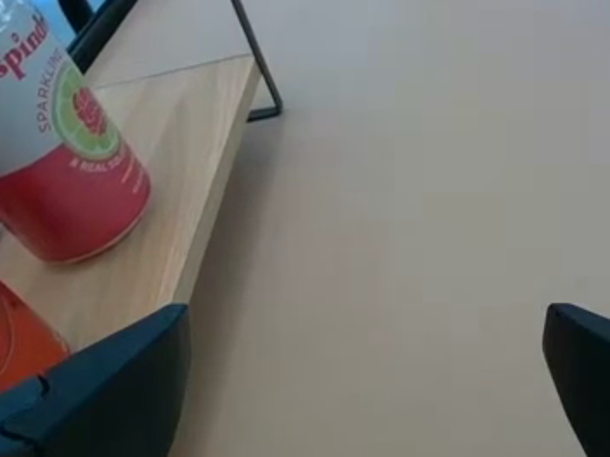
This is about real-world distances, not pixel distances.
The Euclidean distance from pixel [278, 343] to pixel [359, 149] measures 13.8 centimetres.
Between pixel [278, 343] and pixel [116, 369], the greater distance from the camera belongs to pixel [278, 343].
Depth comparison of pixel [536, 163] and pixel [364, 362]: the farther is pixel [536, 163].
